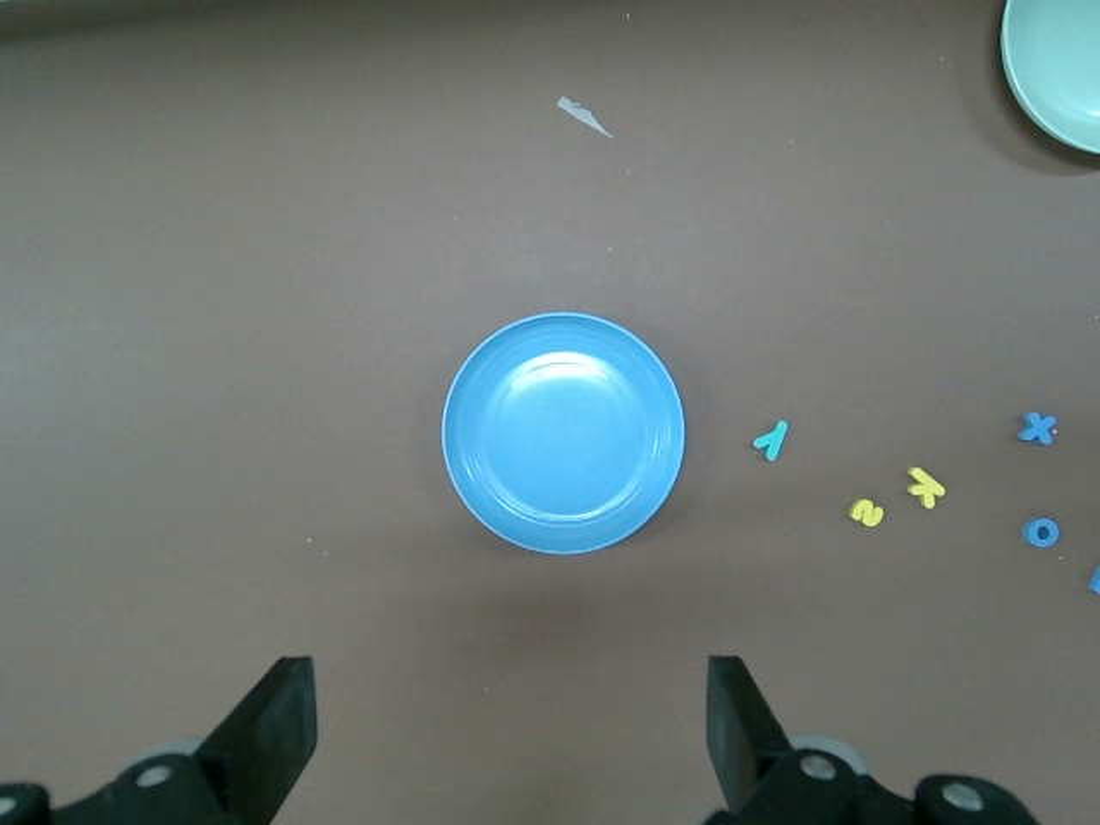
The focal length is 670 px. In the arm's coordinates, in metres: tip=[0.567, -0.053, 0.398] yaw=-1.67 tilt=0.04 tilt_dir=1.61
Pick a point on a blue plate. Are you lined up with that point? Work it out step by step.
Blue plate: at (564, 432)
Spot straight below the gripper: (563, 449)
Error right in the image ≈ 0.001 m
Error up in the image ≈ 0.015 m
Image right, in the arm's axes = (cos(yaw), sin(yaw)) = (cos(-1.67), sin(-1.67)) = (-0.099, -0.995)
Image up, in the arm's axes = (-sin(yaw), cos(yaw)) = (0.995, -0.099)
Move = error right × image right + error up × image up = 0.001 × (-0.099, -0.995) + 0.015 × (0.995, -0.099) = (0.015, -0.002) m
Target = tip + move = (0.567, -0.053) + (0.015, -0.002) = (0.582, -0.055) m
Distance to move = √(0.015² + (-0.002)²) = 0.015 m
Lined up (within 0.02 m)? 0.015 < 0.02, so yes
